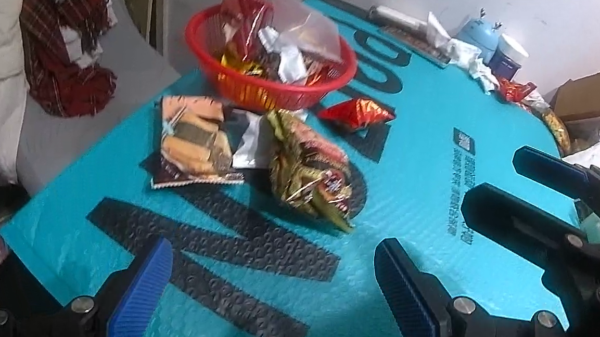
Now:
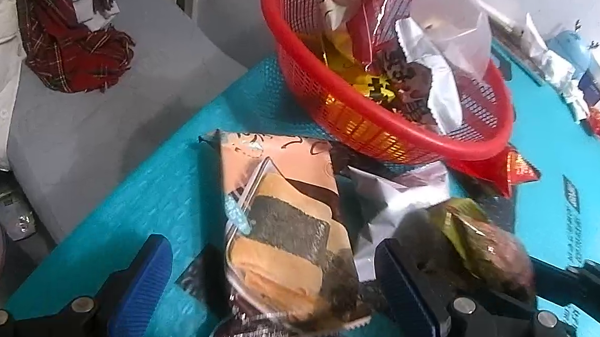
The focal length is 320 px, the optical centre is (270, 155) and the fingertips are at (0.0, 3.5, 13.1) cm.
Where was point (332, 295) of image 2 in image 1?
[214, 162]
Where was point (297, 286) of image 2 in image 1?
[196, 156]
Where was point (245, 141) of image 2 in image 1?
[174, 99]
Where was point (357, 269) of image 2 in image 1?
[237, 160]
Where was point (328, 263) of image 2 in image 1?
[214, 149]
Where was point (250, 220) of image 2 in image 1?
[174, 130]
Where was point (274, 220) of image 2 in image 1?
[187, 130]
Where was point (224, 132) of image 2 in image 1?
[164, 97]
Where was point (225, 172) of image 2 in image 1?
[163, 113]
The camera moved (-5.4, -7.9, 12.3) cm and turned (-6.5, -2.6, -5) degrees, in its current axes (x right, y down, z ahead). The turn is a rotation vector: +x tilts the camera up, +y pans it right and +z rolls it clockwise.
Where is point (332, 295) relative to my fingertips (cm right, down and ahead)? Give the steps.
In image 1: (214, 162)
Lens distortion: large, but it has little effect on this depth
Without the rotation = (214, 162) rotated by (6.5, 2.6, 5) degrees = (230, 121)
Shift in y = 121 - 295 = -174 px
Pixels from centre = 121 - 155 = -34 px
Depth = (focal length * move down - pixels from centre * move ahead) / shift = (320 * (-7.9) - (-34) * 12.3) / (-174) = (-2528 - (-418.2)) / (-174) = -2109.8 / (-174) = 12.1 cm
Right of the camera: about 2.6 cm
Down from the camera: about 5.8 cm
Offset = (right, down, depth) - fingertips = (2.6, 5.8, 12.1) - (0.0, 3.5, 13.1) = (2.6, 2.3, -1.0) cm
Would the fingertips close on that exact spot? no
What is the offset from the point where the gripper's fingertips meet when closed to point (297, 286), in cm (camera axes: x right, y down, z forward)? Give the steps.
In image 1: (196, 156)
Lens distortion: small
Without the rotation = (196, 156) rotated by (6.5, 2.6, 5) degrees = (212, 114)
Shift in y = 114 - 286 = -172 px
Pixels from centre = 114 - 155 = -41 px
Depth = (focal length * move down - pixels from centre * move ahead) / shift = (320 * (-7.9) - (-41) * 12.3) / (-172) = (-2528 - (-504.3)) / (-172) = -2023.7 / (-172) = 11.8 cm
Right of the camera: about 1.1 cm
Down from the camera: about 5.2 cm
Offset = (right, down, depth) - fingertips = (1.1, 5.2, 11.8) - (0.0, 3.5, 13.1) = (1.1, 1.7, -1.3) cm
Would the fingertips close on that exact spot? maybe
